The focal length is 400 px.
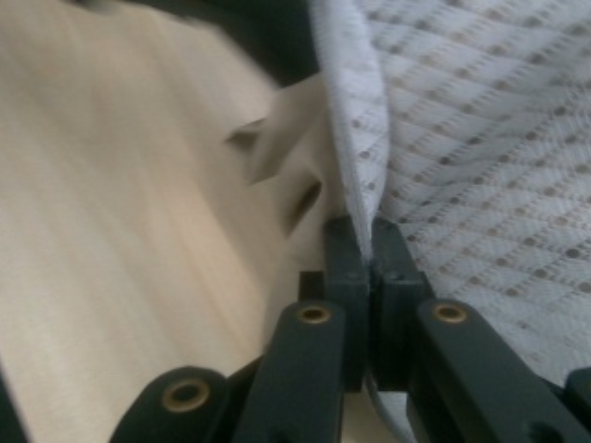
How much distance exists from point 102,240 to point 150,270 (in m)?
0.023

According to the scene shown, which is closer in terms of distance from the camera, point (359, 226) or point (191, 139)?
point (359, 226)

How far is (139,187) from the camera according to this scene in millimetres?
167

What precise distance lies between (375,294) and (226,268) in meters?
0.087

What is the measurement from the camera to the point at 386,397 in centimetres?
8.8

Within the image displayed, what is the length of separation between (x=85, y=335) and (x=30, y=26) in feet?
0.469

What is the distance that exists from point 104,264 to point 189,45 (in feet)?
0.343

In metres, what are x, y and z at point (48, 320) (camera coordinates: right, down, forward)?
(-0.090, 0.036, 0.152)

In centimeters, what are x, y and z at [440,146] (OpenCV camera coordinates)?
(3.4, -1.8, 9.3)

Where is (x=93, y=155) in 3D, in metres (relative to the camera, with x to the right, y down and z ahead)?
(-0.084, -0.027, 0.171)

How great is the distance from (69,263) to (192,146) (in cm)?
6.6

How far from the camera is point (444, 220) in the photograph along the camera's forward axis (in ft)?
0.346

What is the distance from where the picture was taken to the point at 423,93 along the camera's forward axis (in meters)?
0.091

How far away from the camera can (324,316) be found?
0.072m

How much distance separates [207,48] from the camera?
0.610 ft

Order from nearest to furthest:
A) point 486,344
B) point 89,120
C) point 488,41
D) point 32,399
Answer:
point 486,344 → point 488,41 → point 32,399 → point 89,120

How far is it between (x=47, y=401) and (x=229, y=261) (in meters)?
0.078

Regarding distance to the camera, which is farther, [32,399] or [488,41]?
[32,399]

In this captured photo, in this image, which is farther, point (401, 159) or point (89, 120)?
point (89, 120)

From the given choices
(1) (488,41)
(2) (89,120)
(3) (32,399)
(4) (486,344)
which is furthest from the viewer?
(2) (89,120)

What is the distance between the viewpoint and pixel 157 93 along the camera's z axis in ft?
0.586

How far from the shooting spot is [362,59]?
0.090 m

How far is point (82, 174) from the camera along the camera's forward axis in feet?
0.554
